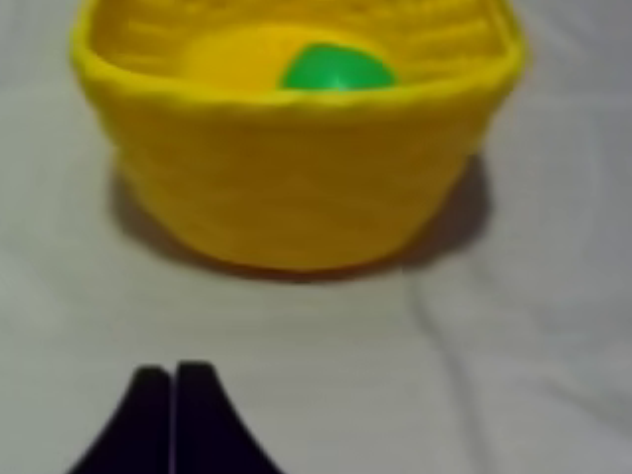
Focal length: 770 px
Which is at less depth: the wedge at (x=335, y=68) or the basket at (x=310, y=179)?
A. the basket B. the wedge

A

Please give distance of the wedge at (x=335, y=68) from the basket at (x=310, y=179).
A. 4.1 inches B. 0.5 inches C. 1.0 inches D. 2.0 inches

A

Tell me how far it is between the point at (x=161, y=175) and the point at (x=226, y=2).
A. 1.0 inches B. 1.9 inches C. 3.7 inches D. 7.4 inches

D

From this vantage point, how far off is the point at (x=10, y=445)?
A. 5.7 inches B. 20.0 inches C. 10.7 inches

C

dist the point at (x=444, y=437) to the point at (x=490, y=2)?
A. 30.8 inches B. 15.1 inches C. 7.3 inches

C

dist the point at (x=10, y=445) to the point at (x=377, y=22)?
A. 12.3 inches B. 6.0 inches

A

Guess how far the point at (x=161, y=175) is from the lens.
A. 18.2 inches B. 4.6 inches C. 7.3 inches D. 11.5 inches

D

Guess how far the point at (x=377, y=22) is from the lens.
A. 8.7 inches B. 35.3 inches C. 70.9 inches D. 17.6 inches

D

